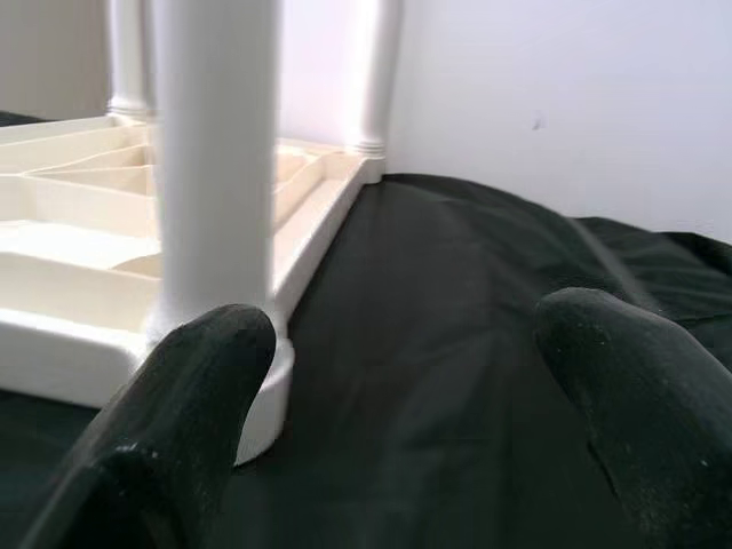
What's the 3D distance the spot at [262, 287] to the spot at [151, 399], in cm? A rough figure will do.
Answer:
Around 11 centimeters.
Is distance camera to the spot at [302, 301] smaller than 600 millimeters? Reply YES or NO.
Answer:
YES
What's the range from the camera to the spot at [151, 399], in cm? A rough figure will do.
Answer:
Its depth is about 6 centimeters.
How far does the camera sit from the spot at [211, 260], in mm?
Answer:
Maybe 162 millimeters.
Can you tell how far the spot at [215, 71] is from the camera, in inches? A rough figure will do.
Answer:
5 inches or so.
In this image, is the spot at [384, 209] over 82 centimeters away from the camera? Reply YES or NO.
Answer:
NO
